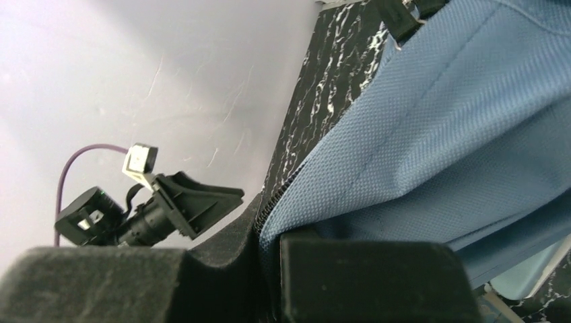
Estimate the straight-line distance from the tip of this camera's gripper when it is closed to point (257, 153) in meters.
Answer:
0.692

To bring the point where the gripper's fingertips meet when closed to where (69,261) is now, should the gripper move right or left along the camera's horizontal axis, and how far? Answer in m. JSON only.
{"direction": "left", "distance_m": 0.016}

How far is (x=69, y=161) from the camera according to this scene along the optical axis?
621mm

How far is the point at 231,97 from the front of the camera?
0.754 meters

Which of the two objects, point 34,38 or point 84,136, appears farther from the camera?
point 84,136

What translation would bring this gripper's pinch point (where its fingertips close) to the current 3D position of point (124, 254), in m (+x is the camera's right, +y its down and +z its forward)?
(-0.011, -0.007, -0.116)

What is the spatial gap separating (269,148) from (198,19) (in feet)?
1.219

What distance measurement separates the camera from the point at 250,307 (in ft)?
0.220

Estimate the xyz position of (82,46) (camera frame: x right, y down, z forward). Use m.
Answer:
(-0.411, -0.238, 0.582)

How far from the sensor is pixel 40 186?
2.026 ft

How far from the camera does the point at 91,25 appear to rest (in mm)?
579

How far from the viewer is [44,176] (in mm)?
616

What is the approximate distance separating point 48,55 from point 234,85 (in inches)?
14.92

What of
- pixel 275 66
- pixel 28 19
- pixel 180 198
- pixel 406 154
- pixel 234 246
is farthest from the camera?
pixel 275 66

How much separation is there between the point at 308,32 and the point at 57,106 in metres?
0.619

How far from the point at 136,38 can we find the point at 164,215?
1.389 ft

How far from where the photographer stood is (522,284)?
0.883 ft

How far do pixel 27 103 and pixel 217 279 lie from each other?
2.411 ft

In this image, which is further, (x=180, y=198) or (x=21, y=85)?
(x=21, y=85)

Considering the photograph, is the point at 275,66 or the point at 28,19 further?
the point at 275,66

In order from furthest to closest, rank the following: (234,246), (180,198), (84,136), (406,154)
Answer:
(84,136) → (180,198) → (406,154) → (234,246)

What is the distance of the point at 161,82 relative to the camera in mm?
668

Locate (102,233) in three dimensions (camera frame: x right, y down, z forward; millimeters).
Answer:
(-256, 96, 403)

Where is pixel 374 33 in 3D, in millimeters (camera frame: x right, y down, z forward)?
(171, -251, 559)

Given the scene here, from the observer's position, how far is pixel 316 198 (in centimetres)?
8.9

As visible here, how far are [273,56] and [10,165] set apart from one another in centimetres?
62.6

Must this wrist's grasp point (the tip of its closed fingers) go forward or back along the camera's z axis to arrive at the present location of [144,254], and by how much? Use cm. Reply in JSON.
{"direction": "back", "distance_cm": 11.6}
